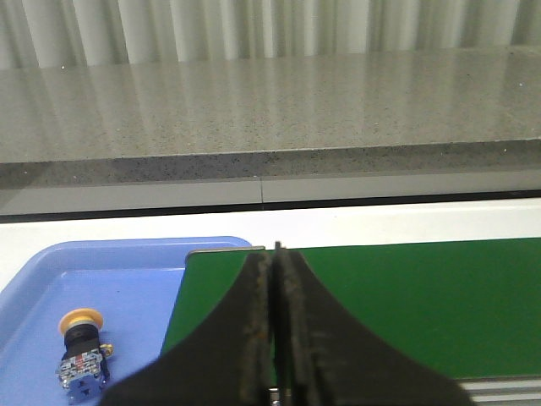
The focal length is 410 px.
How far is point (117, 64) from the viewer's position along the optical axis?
3.606ft

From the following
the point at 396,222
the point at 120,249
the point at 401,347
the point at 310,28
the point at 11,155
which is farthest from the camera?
the point at 310,28

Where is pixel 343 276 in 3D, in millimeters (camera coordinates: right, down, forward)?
(65, 83, 375)

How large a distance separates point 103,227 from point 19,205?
137 mm

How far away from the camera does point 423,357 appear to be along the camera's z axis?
295mm

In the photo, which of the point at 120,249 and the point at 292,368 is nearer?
the point at 292,368

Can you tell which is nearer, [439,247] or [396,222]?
[439,247]

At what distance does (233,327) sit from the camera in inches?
3.05

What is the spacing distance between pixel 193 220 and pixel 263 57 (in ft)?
1.969

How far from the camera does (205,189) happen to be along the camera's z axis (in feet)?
1.968

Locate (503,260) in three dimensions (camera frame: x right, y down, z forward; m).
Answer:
(0.211, 0.070, 0.380)

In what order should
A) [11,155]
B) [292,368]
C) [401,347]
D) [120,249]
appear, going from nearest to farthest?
[292,368] → [401,347] → [120,249] → [11,155]

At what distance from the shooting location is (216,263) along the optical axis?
399 millimetres

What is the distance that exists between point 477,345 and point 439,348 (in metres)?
0.027

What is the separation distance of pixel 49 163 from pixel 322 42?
0.708m

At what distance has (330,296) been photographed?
92 millimetres

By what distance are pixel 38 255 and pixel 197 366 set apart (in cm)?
50.5

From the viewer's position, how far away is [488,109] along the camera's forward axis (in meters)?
0.649

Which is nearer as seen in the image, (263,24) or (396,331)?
(396,331)

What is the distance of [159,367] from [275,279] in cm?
5.6

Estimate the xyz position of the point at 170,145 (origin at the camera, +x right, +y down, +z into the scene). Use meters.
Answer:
(-0.145, -0.055, 0.598)

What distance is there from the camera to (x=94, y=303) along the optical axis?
45.8 cm

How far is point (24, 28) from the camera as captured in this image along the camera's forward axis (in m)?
1.050
